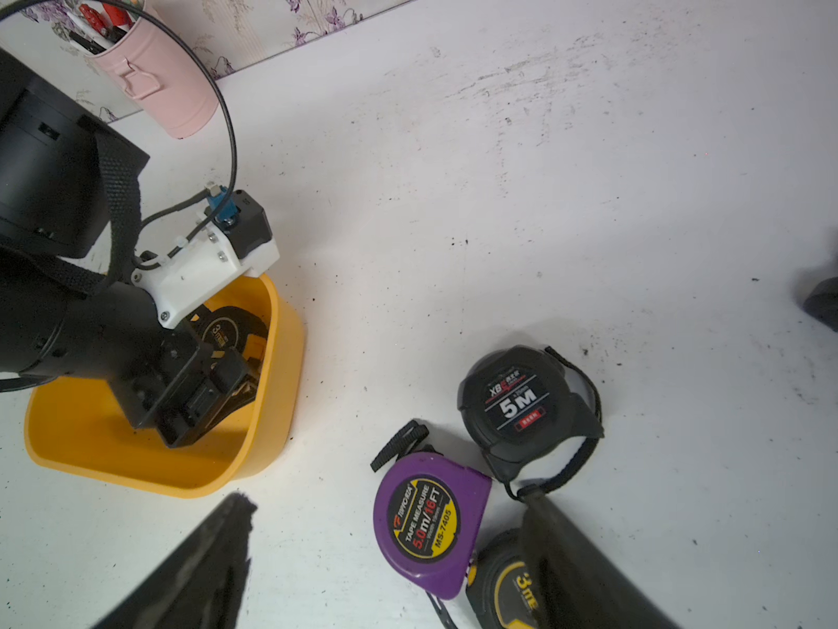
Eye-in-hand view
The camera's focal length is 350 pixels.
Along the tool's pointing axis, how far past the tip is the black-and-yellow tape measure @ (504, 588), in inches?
1.9 in or so.

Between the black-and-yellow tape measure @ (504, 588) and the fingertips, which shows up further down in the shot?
In the shot, the black-and-yellow tape measure @ (504, 588) appears further down.

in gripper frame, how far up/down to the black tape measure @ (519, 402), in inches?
The gripper's vertical error to the black tape measure @ (519, 402), expressed in its own frame, is 2.1 in down.

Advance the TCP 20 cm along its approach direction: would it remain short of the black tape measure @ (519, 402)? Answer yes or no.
no

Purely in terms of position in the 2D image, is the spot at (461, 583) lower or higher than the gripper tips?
The spot at (461, 583) is lower in the 2D image.

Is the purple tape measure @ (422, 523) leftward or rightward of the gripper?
That's right.

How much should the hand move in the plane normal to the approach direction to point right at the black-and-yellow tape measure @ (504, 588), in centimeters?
To line the gripper up with the black-and-yellow tape measure @ (504, 588) in its own frame, it should move 6.8 cm right and 12.5 cm down.

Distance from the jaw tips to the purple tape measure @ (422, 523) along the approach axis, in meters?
Approximately 0.077 m.

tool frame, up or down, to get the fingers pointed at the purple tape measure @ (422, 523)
In the gripper frame, pointing straight at the purple tape measure @ (422, 523) requires the gripper to move down.

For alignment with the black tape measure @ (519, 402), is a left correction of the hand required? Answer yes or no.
no

